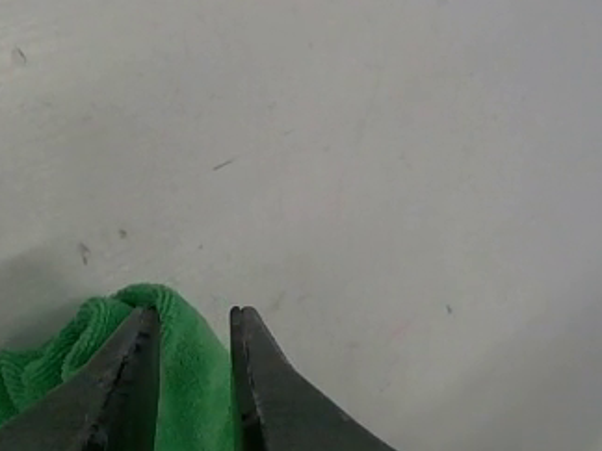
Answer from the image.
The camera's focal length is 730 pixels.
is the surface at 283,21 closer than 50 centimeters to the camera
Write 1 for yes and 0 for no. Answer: 1
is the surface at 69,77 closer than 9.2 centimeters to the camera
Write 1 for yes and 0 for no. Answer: 0
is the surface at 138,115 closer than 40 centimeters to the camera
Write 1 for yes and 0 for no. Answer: 1
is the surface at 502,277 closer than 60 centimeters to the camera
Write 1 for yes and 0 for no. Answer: 1
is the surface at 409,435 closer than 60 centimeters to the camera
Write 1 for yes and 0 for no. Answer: 1
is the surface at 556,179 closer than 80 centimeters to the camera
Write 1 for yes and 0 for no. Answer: 1
